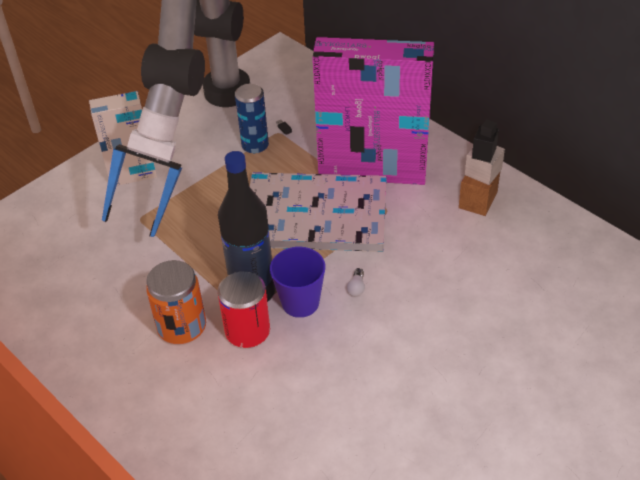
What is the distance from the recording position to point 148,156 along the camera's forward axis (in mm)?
1580

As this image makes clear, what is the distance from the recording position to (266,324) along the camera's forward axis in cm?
153.6

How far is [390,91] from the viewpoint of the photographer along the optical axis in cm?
163.5

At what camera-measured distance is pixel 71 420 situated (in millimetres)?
1226

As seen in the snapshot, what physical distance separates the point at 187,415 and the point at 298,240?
1.228ft

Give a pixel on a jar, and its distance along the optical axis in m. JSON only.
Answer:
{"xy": [176, 302], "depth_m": 1.483}

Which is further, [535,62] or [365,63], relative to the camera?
[535,62]

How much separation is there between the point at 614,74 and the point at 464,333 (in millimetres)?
506

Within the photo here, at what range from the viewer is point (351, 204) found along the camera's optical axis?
1.731m

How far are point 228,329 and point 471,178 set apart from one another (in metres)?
0.510

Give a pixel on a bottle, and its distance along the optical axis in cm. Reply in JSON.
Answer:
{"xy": [244, 225], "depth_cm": 146.6}

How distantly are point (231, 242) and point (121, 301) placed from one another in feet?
0.839

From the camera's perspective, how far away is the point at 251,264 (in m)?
1.528

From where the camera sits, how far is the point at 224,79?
1.928 meters

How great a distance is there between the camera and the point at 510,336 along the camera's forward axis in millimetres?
1547

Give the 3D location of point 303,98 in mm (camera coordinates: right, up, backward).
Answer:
(-34, 288, -1970)

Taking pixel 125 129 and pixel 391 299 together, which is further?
pixel 125 129

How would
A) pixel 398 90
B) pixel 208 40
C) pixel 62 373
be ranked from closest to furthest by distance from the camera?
pixel 62 373
pixel 398 90
pixel 208 40

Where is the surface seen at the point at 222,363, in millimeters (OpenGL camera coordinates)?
(-154, -195, -1532)
